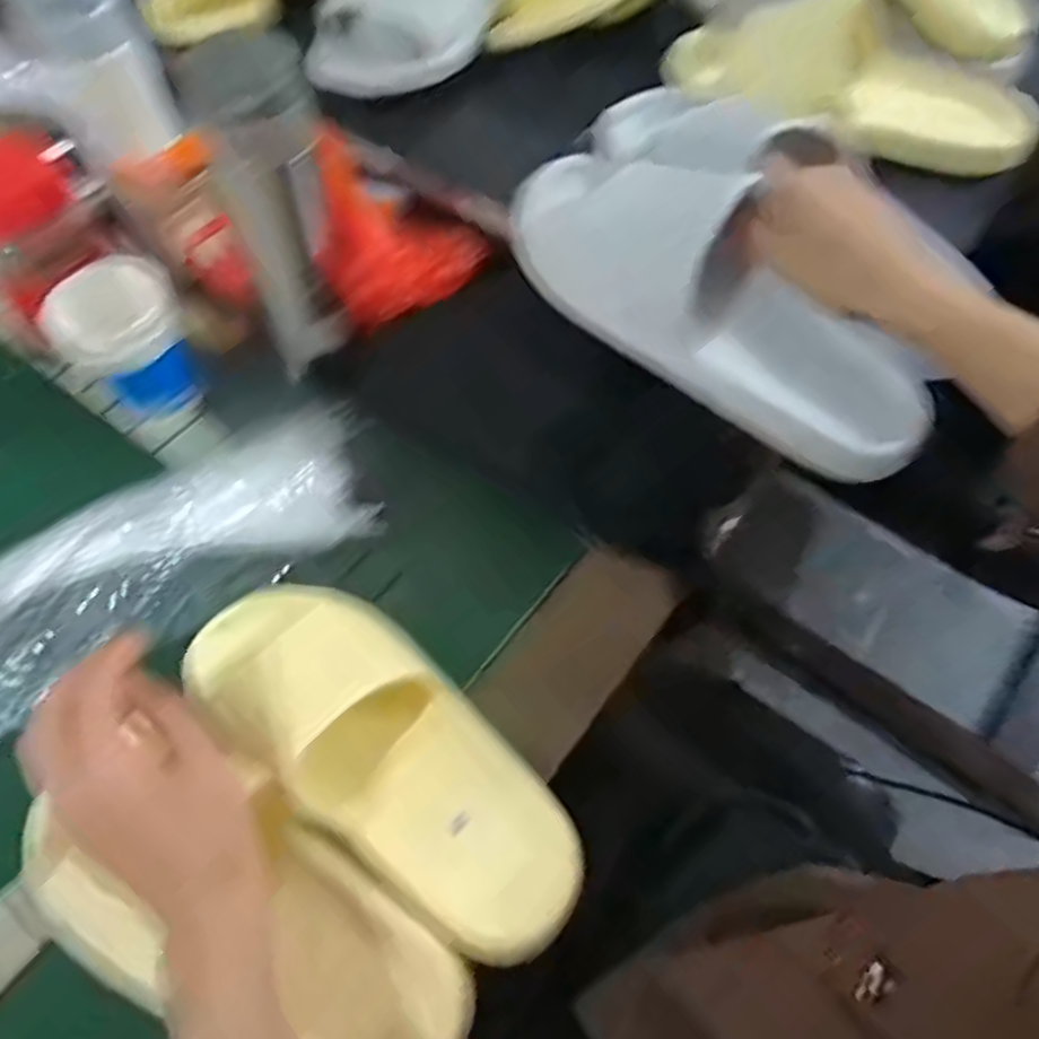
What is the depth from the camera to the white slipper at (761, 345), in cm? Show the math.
Edges: (533, 173), (933, 428)
Actual size across the line of sight: about 27.7 cm
Size in the image = sqrt((933 - 533)^2 + (428 - 173)^2) = 474 px
Focal length: about 750 px
Depth = focal length * actual size / size in the image = 750 * 27.7 / 474 = 43.8 cm
